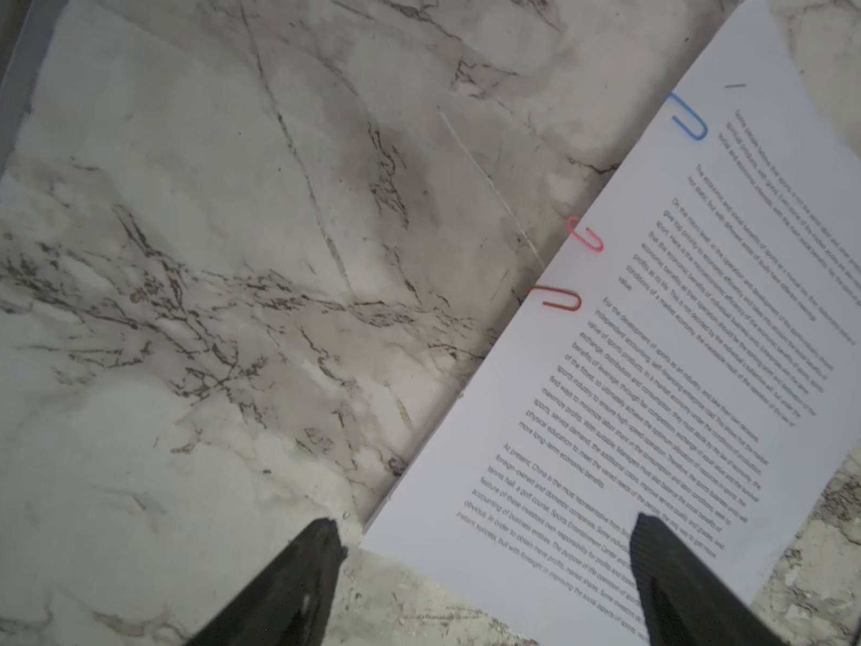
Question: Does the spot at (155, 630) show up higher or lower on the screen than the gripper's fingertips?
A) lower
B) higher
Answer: A

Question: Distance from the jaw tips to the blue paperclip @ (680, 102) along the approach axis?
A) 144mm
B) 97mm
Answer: A

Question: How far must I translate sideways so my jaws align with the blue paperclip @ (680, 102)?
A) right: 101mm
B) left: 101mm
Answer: A

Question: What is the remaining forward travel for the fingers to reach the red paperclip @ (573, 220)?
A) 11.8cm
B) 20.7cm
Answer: A

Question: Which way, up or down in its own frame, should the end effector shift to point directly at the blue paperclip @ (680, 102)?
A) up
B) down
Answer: A

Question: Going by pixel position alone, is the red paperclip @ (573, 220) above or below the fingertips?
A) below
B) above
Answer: B

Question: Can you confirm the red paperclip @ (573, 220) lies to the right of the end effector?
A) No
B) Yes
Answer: B

